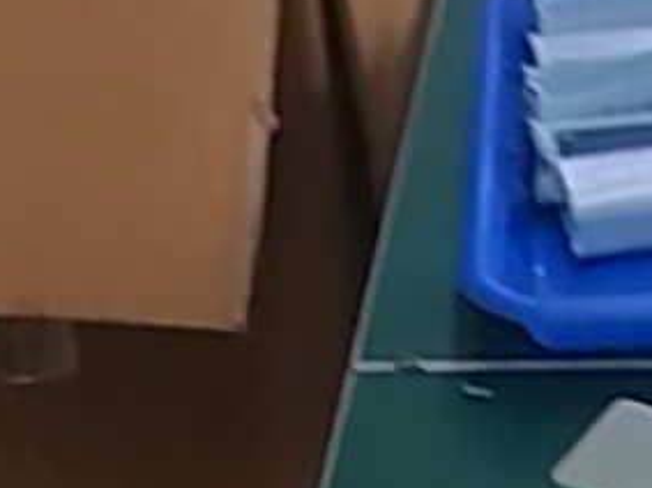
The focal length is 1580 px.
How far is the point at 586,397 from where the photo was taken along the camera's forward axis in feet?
1.517

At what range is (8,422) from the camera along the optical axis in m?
0.826

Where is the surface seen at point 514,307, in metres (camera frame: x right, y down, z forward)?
(0.056, 0.019, 0.470)

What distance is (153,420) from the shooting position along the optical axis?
791 millimetres

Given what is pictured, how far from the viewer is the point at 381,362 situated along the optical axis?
1.600 ft

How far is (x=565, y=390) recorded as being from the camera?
0.467 meters

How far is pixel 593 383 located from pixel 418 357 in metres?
0.055

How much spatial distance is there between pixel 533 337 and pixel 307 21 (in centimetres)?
21.1

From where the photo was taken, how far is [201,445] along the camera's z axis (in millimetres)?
777

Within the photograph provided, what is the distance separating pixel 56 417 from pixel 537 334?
399 mm

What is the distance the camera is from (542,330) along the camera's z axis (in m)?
0.473

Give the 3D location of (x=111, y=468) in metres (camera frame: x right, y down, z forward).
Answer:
(-0.108, 0.114, 0.806)

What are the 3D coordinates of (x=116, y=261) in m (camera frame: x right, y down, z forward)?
(-0.077, 0.007, 0.597)

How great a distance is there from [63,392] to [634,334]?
40.9cm

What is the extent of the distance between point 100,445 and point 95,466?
12 mm

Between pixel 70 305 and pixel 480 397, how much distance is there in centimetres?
18.4

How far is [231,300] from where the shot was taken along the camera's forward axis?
0.561 meters

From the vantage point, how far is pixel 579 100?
558 millimetres
